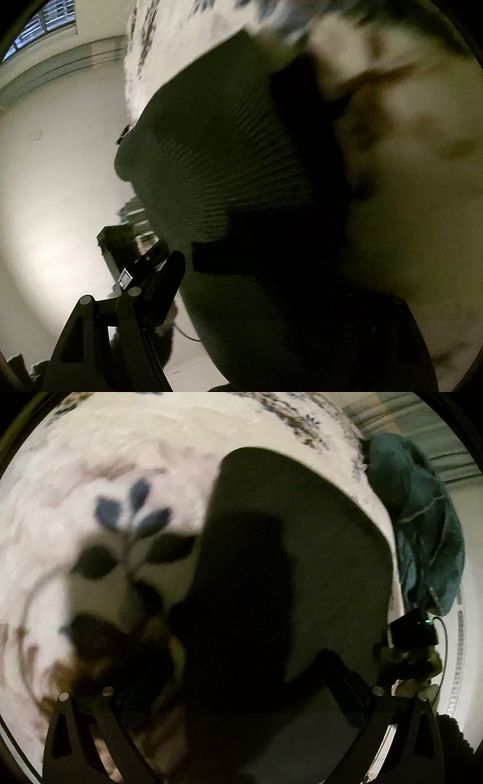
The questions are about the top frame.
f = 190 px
Query: Based on this photo, what's the distance between the point at <95, 144> and the point at <104, 180> (metres)? Round it.
Result: 0.4
Query: From where this photo was taken, how far away is the point at <99, 189> (metres)? Round it.
Result: 1.6
Query: I want to know how far the point at <86, 157> is from the camera. Report lengths in metres. Round it.
Result: 1.4
